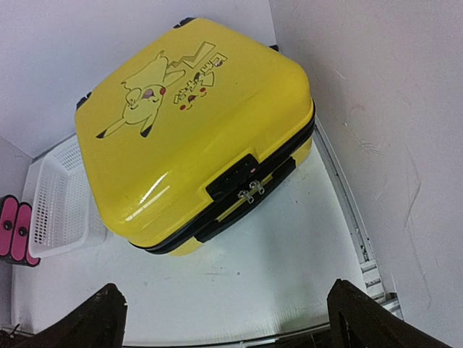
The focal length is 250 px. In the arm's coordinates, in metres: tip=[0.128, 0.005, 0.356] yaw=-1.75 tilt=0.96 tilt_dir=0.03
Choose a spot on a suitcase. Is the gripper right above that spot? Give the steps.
Suitcase: pixel (193, 130)
Where the gripper would land: (286, 292)
Error right in the picture ≈ -0.086 m
Error up in the picture ≈ 0.205 m
Picture right, in the arm's axes = (cos(yaw), sin(yaw)) = (cos(-1.75), sin(-1.75)) = (-0.178, -0.984)
Picture up, in the arm's axes = (-sin(yaw), cos(yaw)) = (0.984, -0.178)
Move = error right · picture right + error up · picture up = -0.086 · (-0.178, -0.984) + 0.205 · (0.984, -0.178) = (0.217, 0.048) m
Goal = tip + move = (0.128, 0.005) + (0.217, 0.048) = (0.345, 0.053) m
Distance to move = √(0.217² + 0.048²) = 0.222 m
Lined up (within 0.02 m)? 0.222 ≥ 0.02, so no
